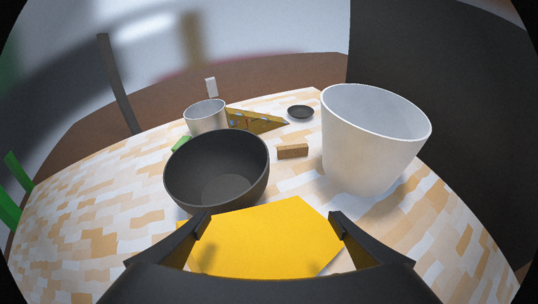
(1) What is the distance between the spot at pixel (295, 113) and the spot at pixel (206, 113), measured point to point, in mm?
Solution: 267 millimetres
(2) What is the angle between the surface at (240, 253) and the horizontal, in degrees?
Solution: 32°
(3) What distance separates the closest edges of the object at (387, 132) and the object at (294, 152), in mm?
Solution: 28 millimetres
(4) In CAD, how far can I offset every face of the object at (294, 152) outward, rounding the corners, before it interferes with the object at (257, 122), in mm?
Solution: 92 millimetres
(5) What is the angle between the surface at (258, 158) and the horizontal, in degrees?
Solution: 73°
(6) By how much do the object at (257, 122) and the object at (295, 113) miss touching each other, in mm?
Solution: 18 millimetres
